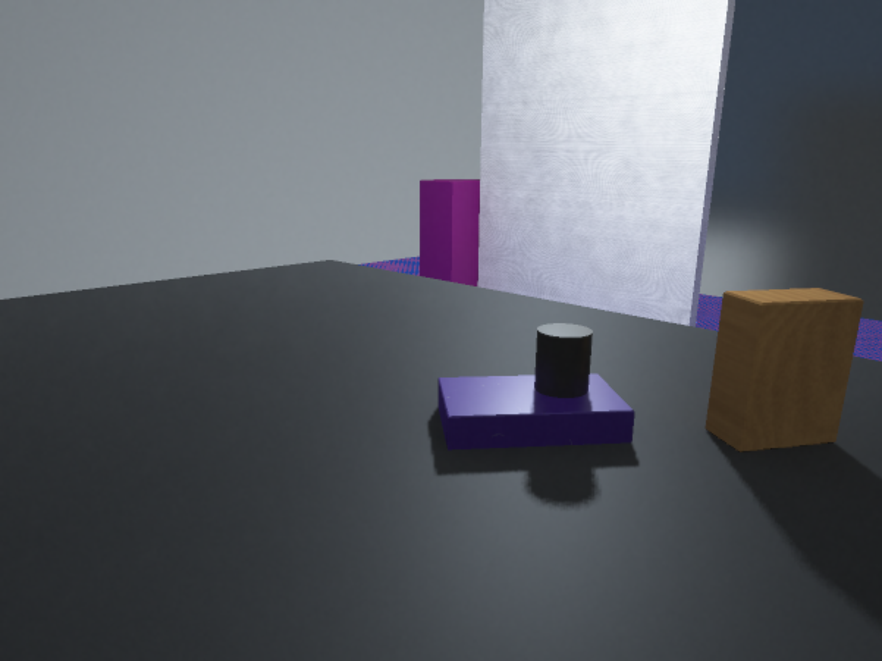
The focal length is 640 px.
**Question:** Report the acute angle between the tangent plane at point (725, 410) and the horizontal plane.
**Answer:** 90 degrees

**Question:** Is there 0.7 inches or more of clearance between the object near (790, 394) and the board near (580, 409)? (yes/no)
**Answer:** yes

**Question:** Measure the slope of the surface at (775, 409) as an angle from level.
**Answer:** 90 degrees

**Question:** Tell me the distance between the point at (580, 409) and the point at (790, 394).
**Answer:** 3.1 inches

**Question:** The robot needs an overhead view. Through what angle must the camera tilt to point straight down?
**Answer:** 75 degrees

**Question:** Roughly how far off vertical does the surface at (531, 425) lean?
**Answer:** 0 degrees

